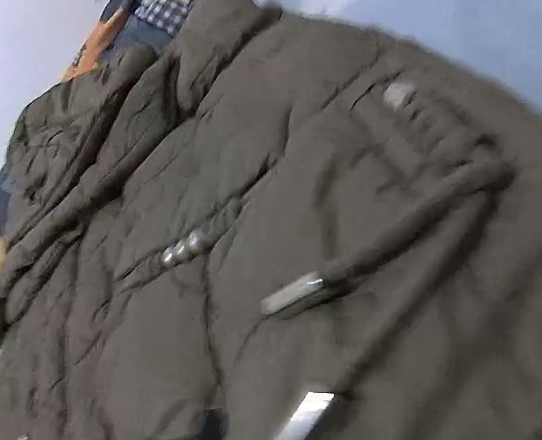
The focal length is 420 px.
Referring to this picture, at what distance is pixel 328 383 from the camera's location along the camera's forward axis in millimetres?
87

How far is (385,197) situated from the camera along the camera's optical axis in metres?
0.112

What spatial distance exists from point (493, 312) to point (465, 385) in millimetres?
16

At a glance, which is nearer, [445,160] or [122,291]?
[445,160]

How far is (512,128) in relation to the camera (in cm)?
9.8

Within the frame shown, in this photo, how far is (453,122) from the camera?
0.360 ft

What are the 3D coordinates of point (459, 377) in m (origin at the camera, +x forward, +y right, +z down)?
(0.073, 0.038, 0.030)

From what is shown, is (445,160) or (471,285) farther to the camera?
(445,160)

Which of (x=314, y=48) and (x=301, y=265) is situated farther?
(x=314, y=48)

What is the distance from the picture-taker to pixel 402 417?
7.4cm

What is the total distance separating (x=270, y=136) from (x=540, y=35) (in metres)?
0.138

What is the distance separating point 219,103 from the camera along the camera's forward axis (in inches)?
10.36

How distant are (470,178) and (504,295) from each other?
0.100 ft

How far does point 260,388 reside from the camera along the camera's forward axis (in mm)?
100

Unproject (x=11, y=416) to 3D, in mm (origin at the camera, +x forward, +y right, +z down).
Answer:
(313, -252, 172)

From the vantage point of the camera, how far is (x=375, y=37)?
0.168 meters

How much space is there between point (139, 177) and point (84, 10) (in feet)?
3.221

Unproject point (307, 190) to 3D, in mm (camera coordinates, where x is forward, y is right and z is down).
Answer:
(133, 12, -9)

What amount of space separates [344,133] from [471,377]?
3.68 inches

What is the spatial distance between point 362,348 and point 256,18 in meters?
0.306

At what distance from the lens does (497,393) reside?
0.067 m

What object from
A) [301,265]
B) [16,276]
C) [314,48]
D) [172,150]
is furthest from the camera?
[16,276]

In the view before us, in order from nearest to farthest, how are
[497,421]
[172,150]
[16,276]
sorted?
[497,421]
[172,150]
[16,276]
